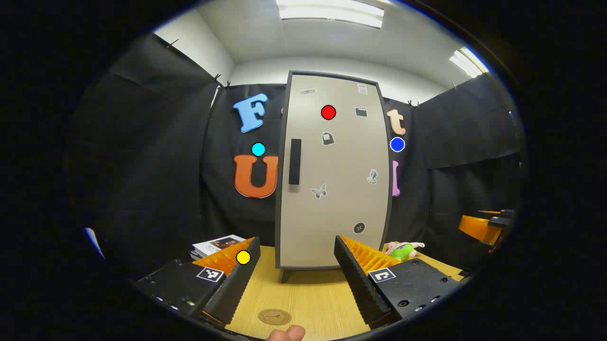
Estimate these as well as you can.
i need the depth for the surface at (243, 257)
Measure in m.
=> about 0.102 m
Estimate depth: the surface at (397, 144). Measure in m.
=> about 0.982 m
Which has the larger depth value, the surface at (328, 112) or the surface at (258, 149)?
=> the surface at (258, 149)
